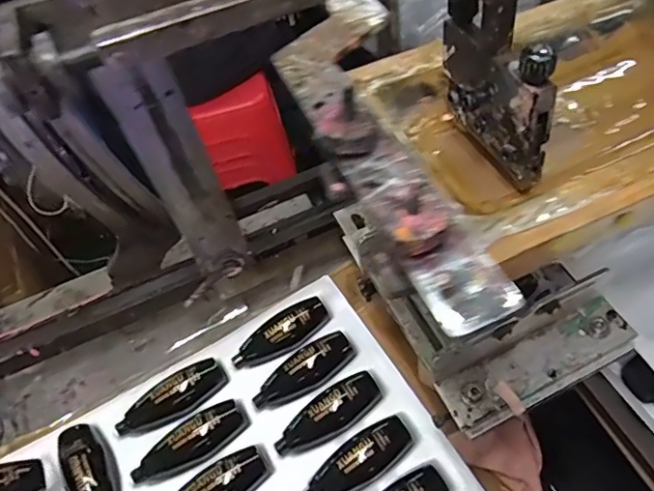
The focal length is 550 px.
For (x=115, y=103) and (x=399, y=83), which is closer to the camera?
(x=399, y=83)

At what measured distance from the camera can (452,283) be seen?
21.8cm

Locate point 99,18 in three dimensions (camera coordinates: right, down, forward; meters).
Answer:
(-0.144, -0.145, 0.367)

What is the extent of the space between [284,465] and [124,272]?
28.7 cm

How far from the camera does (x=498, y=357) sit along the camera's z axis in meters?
0.364

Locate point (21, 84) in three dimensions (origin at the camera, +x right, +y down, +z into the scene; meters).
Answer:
(-0.170, -0.091, 0.328)

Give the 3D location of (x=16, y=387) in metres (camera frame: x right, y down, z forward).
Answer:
(-0.321, 0.148, 0.611)

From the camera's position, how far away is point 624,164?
0.838ft

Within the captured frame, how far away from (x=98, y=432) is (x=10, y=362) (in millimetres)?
122

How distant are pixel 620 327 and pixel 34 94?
0.396 metres

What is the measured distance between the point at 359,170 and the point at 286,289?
0.387 metres

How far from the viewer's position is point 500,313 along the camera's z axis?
0.206 meters

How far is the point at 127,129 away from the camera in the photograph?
1.411ft

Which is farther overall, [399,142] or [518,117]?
[399,142]

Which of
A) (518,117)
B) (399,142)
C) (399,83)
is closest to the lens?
(518,117)

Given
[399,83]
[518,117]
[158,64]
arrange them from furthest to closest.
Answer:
[158,64], [399,83], [518,117]

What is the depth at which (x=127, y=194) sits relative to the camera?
56.7 cm

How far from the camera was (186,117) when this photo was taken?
0.443m

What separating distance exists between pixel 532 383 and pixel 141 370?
1.360ft

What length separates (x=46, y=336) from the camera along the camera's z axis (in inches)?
22.35

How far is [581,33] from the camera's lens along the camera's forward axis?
33.9 centimetres

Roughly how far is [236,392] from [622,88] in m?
0.412

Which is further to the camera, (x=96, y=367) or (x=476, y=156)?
(x=96, y=367)
